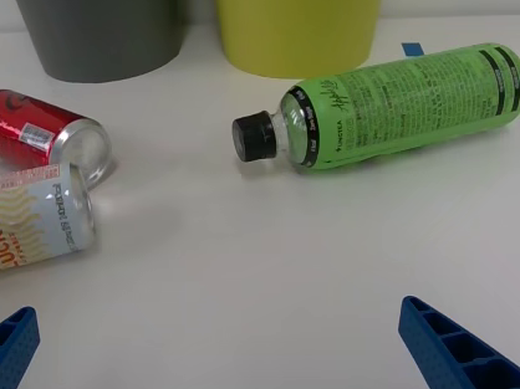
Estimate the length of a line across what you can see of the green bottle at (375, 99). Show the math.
Physical size ≈ 6.1 cm
Opposite edges: (368, 67), (389, 154)
Apparent size = √((389 - 368)² + (154 - 67)²) = 89 px
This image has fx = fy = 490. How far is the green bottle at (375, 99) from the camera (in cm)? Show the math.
Distance = focal length · physical size / apparent size = 490 · 6.1 / 89 = 33.6 cm
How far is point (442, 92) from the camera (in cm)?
32.2
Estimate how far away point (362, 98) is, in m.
0.312
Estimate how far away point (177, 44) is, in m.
0.547
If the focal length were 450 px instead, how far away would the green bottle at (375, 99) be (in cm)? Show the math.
Distance = focal length · physical size / apparent size = 450 · 6.1 / 89 = 30.8 cm
